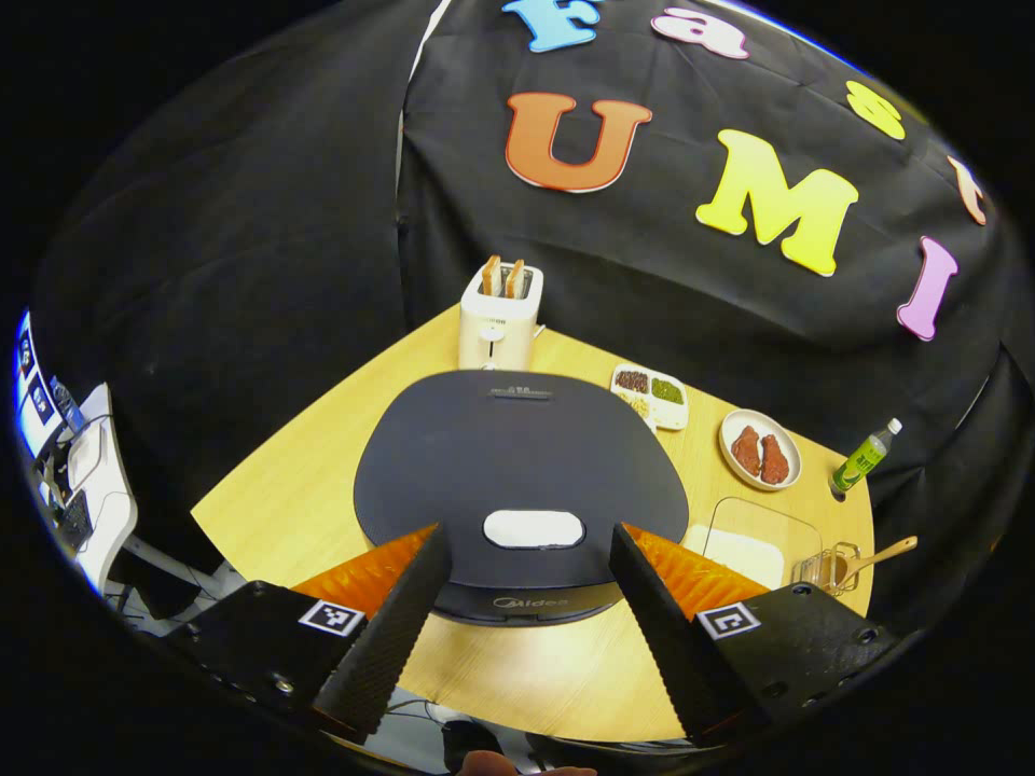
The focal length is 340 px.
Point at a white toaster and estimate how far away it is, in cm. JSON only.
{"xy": [496, 319], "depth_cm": 47.0}
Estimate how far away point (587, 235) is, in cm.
65.6
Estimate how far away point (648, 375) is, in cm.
61.3
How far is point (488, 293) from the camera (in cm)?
50.6
